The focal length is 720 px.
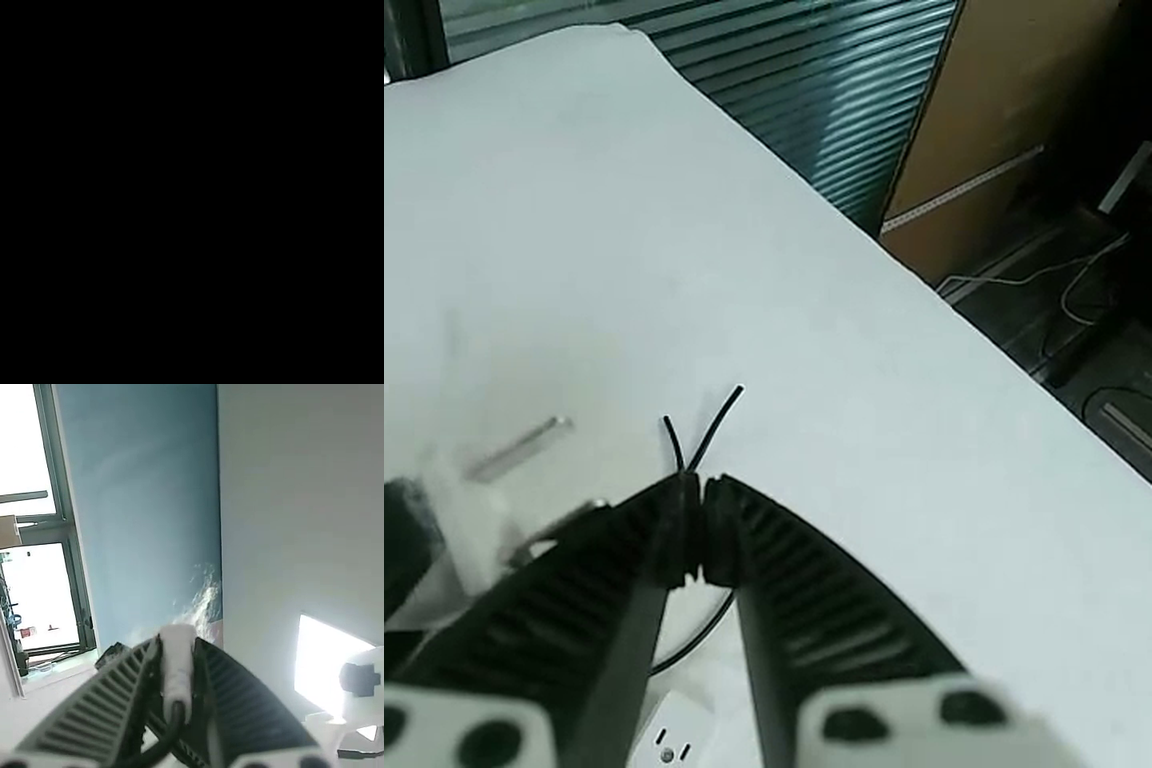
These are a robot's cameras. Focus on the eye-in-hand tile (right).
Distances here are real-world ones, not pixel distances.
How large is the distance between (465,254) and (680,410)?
0.179 meters

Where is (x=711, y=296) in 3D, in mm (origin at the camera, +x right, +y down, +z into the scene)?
(-37, -57, 473)

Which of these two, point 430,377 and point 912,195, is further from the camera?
point 912,195

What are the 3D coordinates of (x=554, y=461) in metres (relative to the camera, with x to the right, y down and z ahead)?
(-0.117, 0.042, 0.390)

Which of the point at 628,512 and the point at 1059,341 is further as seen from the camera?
the point at 1059,341

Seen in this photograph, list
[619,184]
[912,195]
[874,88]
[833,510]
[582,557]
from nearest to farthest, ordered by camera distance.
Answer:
[582,557] < [833,510] < [619,184] < [874,88] < [912,195]

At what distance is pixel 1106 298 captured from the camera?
162.1 centimetres

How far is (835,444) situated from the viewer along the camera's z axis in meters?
0.427

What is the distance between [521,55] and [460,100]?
7.5 centimetres

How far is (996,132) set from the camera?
126.7 centimetres

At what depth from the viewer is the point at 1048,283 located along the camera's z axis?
5.247 feet

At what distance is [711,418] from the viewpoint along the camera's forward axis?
1.385ft

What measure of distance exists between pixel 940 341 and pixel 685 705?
0.914 feet

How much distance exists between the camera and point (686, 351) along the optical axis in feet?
1.461

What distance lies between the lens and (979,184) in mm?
1373

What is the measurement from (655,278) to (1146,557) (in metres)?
0.339

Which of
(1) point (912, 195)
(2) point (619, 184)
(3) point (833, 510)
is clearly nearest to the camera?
(3) point (833, 510)

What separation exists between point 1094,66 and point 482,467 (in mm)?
1333

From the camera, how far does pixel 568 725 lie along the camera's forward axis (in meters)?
0.078

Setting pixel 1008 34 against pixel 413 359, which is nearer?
pixel 413 359

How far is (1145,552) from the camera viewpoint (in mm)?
424

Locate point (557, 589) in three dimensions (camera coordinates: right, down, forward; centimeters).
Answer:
(-2.9, 2.8, 9.8)

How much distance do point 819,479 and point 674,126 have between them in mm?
314
